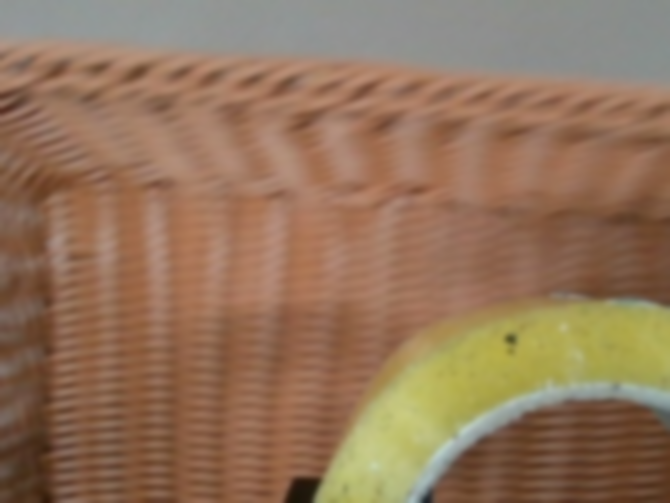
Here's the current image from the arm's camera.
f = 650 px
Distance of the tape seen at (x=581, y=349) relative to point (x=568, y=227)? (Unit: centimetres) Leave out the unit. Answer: 14.2
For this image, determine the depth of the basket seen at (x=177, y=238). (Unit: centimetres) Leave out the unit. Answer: 27.0
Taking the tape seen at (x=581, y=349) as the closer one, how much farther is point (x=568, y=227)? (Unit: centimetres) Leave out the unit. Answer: 13.2
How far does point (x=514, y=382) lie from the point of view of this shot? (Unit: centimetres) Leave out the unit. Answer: 11.6
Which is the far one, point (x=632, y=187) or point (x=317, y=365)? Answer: point (x=317, y=365)
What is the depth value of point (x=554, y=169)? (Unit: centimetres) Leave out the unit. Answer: 21.7
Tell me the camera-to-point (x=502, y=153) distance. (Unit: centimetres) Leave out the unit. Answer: 21.3
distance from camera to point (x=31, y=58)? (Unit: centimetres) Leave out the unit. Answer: 21.6
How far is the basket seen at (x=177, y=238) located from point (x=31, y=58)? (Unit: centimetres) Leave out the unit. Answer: 8.3
